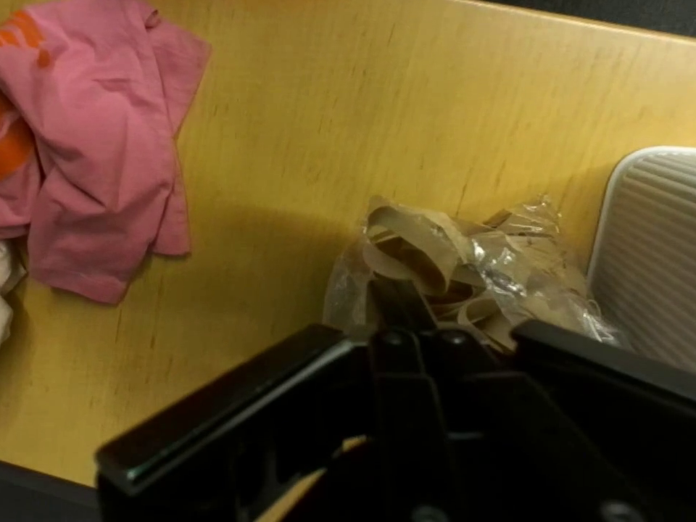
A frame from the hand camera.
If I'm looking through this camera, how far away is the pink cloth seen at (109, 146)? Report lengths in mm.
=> ~344 mm
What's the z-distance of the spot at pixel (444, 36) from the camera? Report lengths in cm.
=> ~35.3 cm
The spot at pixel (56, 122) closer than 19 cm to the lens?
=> no
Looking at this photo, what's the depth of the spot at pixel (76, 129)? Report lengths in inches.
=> ~13.0 in
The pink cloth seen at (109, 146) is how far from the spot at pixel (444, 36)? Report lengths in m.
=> ~0.232 m
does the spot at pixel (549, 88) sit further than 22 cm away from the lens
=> yes
